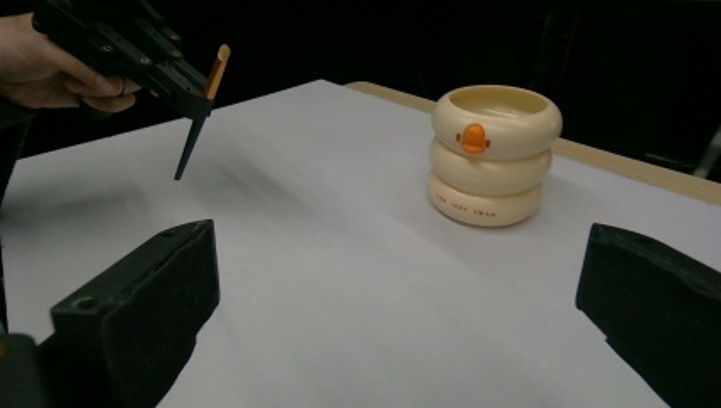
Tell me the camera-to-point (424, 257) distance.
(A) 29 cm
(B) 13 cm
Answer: A
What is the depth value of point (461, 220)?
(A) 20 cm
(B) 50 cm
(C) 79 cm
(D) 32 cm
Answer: D
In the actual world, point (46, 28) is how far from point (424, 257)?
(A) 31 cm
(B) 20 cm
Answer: A
